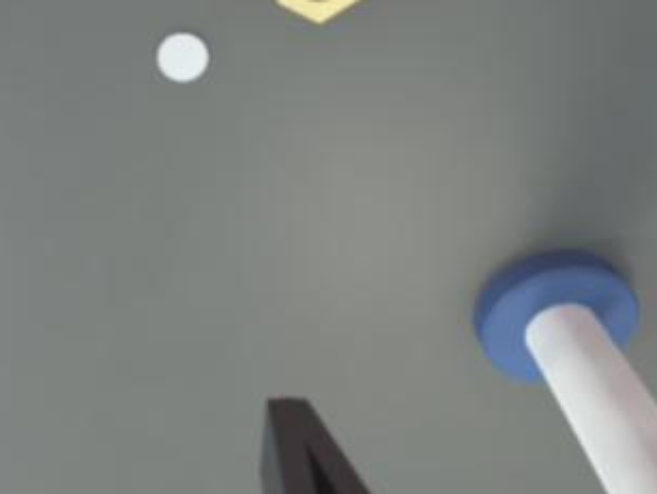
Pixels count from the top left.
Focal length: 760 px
What's the distance from my viewpoint to the coin near column 183, row 56 (mm)? A rough figure will do.

Relative to the camera, the coin near column 183, row 56 sits at a depth of 373 millimetres.

whether the spot at column 3, row 80 is farther from the viewer than the spot at column 516, row 142

No

Which of the spot at column 125, row 33 and the spot at column 479, row 198 is at the greater distance from the camera?

In this photo, of the spot at column 125, row 33 and the spot at column 479, row 198, the more distant one is the spot at column 479, row 198.

Give me the range from the camera to the spot at column 323, row 59. Report lengths in mm. A rough figure will do.

In camera coordinates, the spot at column 323, row 59 has a depth of 390 millimetres.

Need depth of the spot at column 37, row 357 from the camera. Report lengths in mm. A rough figure will do.

Looking through the camera, the spot at column 37, row 357 is about 473 millimetres away.

How far does the camera sit from the spot at column 458, row 181 (mm)? A rough figure will do.

The camera is separated from the spot at column 458, row 181 by 446 millimetres.

How distant is the spot at column 125, row 33 from the coin near column 183, row 56 (mm)? A rough figure will do.

The actual distance between the coin near column 183, row 56 and the spot at column 125, row 33 is close to 31 millimetres.

